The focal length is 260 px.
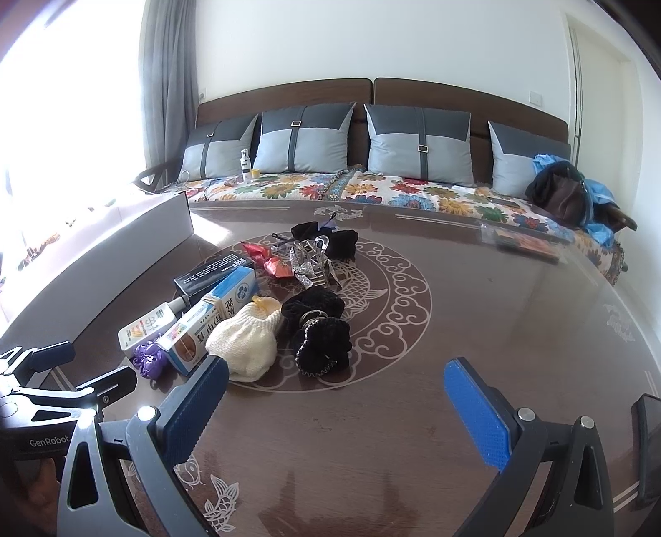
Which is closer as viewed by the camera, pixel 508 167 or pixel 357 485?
pixel 357 485

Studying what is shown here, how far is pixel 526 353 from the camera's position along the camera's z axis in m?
0.216

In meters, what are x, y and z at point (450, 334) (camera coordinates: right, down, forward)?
(0.133, 0.072, 0.256)

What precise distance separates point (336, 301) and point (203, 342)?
14.5 centimetres

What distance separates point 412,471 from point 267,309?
0.687 ft

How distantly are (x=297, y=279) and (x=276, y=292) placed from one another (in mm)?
38

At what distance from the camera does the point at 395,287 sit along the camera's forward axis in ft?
1.090

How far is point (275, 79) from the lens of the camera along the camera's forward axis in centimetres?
136.5

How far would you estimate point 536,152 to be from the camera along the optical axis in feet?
3.101

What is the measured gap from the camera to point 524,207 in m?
0.941

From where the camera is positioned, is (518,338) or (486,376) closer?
(486,376)

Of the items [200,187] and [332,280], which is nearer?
[332,280]

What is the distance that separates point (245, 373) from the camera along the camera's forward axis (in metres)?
0.202

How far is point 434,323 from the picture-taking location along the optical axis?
272 mm

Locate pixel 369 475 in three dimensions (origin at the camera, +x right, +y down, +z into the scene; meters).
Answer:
(0.028, 0.149, 0.139)

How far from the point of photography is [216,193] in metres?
1.086

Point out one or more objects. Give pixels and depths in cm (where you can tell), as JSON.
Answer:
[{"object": "long box", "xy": [204, 323], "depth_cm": 23.2}, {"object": "sunscreen bottle", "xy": [145, 326], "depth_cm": 25.1}, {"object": "dark phone", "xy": [649, 447]}, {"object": "clear packet", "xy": [522, 244]}, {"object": "cream pouch", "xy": [246, 341], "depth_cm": 20.5}, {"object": "scrunchies", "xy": [319, 336], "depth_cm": 21.2}]

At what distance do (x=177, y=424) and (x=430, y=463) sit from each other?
17.8 cm
